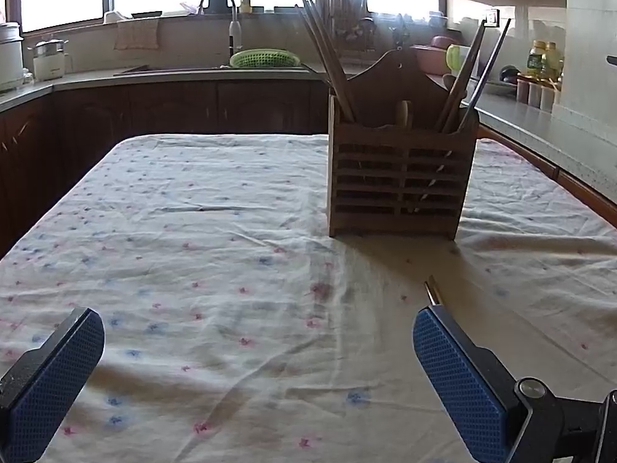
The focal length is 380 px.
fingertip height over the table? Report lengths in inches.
4.1

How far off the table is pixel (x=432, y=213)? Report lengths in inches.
1.0

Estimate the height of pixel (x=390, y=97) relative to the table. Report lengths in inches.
5.1

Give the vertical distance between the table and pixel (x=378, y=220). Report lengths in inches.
0.6

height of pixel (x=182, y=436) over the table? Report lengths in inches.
0.0

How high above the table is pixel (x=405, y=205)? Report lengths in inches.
1.4

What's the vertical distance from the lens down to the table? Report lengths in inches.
7.5

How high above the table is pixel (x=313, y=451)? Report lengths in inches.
0.0

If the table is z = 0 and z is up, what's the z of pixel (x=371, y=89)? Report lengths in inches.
5.4

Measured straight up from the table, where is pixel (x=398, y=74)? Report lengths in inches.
6.1

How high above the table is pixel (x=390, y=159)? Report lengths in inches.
3.2

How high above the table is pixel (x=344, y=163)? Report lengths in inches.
2.9

